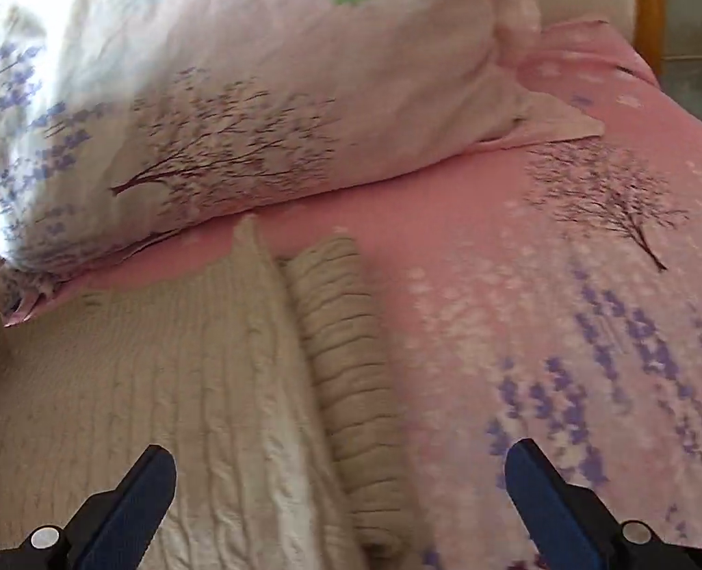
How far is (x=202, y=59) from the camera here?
18.8cm

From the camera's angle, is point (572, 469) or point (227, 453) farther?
point (227, 453)

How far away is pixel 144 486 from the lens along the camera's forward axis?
0.084 m

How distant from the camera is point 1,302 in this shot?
27.4cm

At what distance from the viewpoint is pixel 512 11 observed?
0.232 meters

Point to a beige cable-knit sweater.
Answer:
(218, 432)

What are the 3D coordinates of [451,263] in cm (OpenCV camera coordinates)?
(5.2, -1.2, 21.5)

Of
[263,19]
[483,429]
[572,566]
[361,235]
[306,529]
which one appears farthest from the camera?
[361,235]

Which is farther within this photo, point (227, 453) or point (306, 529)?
point (227, 453)

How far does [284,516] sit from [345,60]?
21.0cm

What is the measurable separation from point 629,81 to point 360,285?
0.347 metres

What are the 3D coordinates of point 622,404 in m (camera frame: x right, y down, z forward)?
(0.115, 0.047, 0.145)

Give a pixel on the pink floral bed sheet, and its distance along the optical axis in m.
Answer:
[649, 364], 0.152 m

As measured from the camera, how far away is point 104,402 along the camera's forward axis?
194mm

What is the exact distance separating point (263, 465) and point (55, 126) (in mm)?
226

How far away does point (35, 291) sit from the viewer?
295 millimetres

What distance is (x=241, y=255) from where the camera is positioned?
221 millimetres

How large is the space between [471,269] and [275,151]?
0.124 meters

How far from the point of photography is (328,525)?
126 mm
